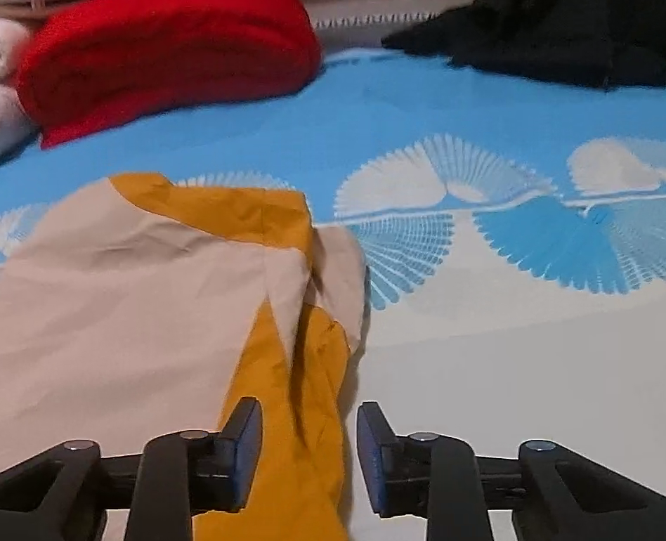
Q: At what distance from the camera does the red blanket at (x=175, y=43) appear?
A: About 32.7 inches from the camera.
